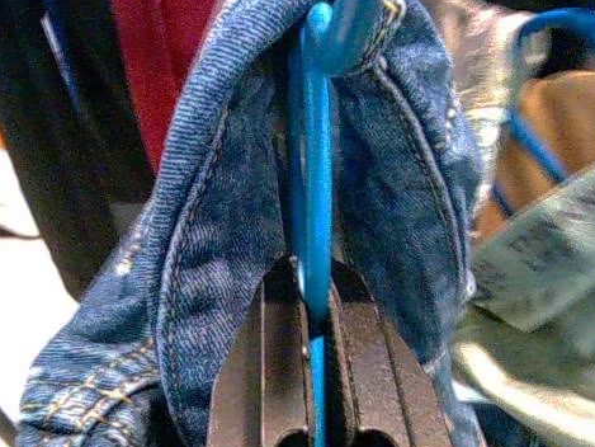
- deeper object, point (197, 346) vs point (410, 399): Point (197, 346)
- deeper object, point (326, 286) vs point (122, 413): Point (122, 413)
- deeper object, point (217, 238) vs point (368, 440): Point (217, 238)
- point (444, 155) distance from lens: 0.114 meters
- direct distance point (444, 155)–point (368, 440): 0.065 meters
